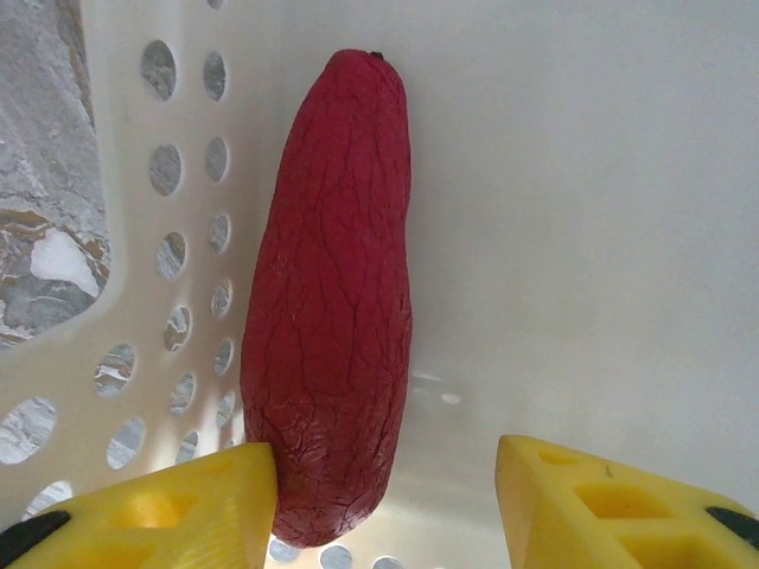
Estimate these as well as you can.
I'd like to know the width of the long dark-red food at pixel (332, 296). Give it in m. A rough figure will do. about 0.03 metres
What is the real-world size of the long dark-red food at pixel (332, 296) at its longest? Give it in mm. about 100 millimetres
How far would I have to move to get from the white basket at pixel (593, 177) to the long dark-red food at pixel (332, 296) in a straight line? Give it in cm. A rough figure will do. about 6 centimetres
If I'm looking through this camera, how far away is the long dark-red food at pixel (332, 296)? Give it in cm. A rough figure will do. about 9 centimetres
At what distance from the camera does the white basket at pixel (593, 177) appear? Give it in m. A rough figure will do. about 0.10 metres
